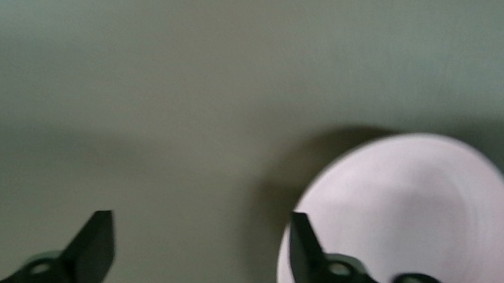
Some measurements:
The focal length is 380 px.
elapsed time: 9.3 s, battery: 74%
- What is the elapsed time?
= The elapsed time is 9.3 s.
- Distance between end-effector fingertips and the pink plate at pixel x=405, y=221, in cm? No need to be exact. Number only.
= 22
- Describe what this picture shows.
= A pale pink, round, plate-like object sits on a plain grey-green surface, with the black fingers of a gripper at the bottom edge.
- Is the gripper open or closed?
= It is open.
